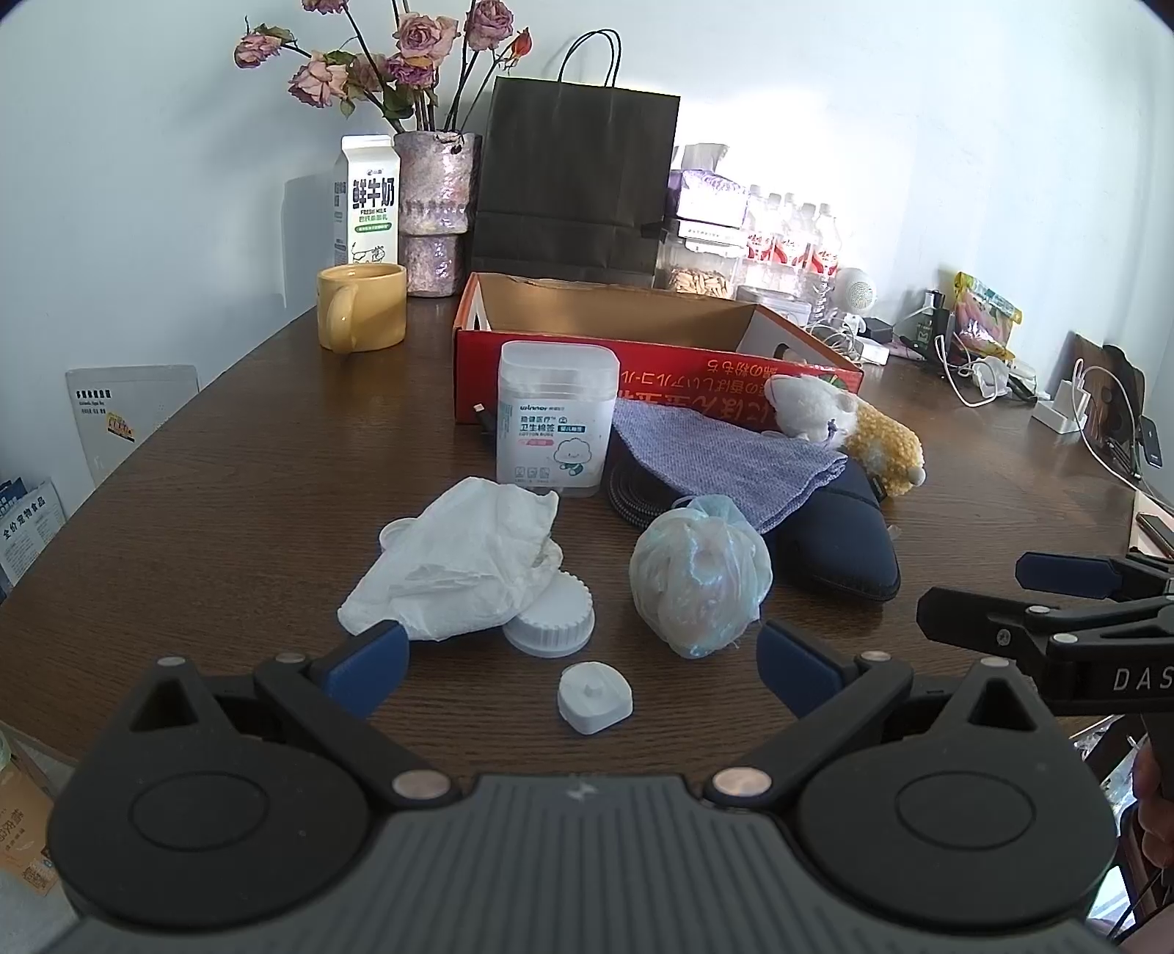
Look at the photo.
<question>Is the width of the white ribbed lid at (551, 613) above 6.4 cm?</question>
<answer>Nope</answer>
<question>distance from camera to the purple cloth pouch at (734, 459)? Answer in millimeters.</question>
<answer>307</answer>
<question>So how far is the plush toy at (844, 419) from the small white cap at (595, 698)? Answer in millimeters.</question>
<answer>252</answer>
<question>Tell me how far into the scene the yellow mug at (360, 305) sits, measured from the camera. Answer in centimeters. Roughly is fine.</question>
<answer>48</answer>
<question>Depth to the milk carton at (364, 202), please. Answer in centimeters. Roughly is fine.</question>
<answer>59</answer>
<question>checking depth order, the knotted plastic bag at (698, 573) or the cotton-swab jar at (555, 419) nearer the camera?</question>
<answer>knotted plastic bag</answer>
